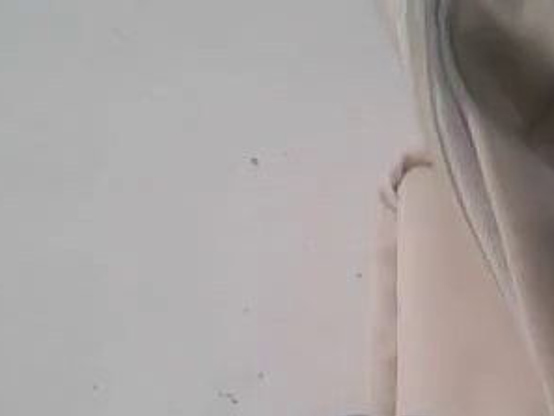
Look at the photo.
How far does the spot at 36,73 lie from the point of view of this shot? 55.3 centimetres
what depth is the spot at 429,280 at 39.3 centimetres
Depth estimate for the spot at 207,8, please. 62.2 centimetres
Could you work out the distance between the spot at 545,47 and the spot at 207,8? 42.0 centimetres
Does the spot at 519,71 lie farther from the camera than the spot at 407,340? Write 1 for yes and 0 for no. 0
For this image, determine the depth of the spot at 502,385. 34.2 centimetres
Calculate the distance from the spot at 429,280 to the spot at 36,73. 28.0 centimetres
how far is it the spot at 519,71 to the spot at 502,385 15.2 centimetres
